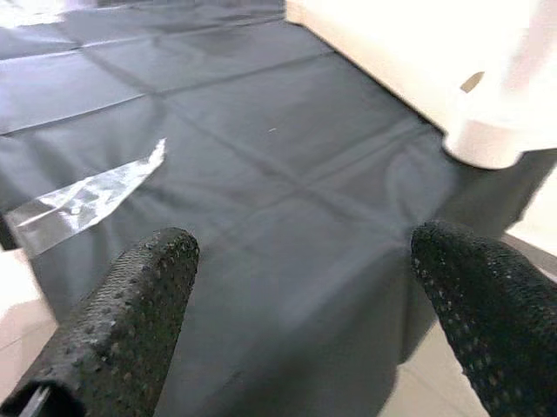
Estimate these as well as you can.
<question>Is the spot at x=10, y=136 nearer the camera than the spot at x=308, y=310, or is it the reverse?</question>
<answer>Looks like the spot at x=308, y=310.</answer>
<question>What depth does the camera see the spot at x=426, y=129 at? Use m.</question>
<answer>Around 0.329 m.</answer>
<question>Say the depth of the spot at x=291, y=267. Use m.</question>
<answer>0.203 m from the camera.</answer>
<question>Where along the depth axis is the spot at x=286, y=43, counting from the camera? Use m.</question>
<answer>0.500 m.</answer>
<question>More than 0.6 m between the camera and the spot at x=43, y=122?</question>
<answer>No</answer>
<question>Is the spot at x=315, y=378 more than 0.41 m from where the picture was taken?</question>
<answer>No</answer>
<question>In the actual world, the spot at x=308, y=310 is how far from the spot at x=286, y=43? Use m.</question>
<answer>Close to 0.424 m.</answer>
